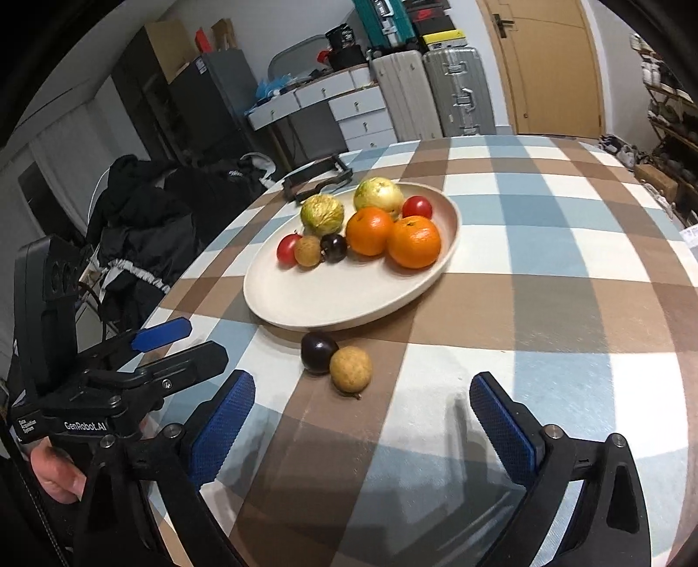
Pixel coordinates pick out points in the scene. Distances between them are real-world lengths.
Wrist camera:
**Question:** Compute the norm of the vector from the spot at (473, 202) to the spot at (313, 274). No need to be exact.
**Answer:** around 7 inches

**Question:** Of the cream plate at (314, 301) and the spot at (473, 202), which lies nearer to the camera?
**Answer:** the cream plate at (314, 301)

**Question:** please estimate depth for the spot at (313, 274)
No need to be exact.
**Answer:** around 9 inches

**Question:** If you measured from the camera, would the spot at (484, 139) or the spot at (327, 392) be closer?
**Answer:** the spot at (327, 392)

